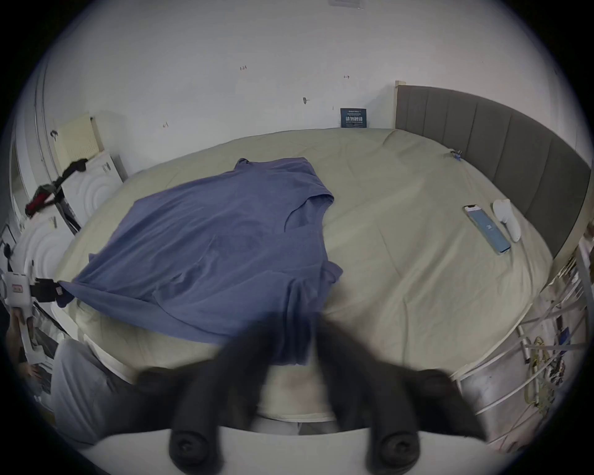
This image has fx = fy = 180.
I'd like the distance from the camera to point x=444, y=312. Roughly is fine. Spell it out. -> sixteen centimetres
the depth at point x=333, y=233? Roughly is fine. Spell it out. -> twenty-seven centimetres
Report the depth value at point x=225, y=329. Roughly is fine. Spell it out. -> sixteen centimetres
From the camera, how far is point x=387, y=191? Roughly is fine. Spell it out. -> thirty-three centimetres
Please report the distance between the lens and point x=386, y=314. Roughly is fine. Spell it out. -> seventeen centimetres
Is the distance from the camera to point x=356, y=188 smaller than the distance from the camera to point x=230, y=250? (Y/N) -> N
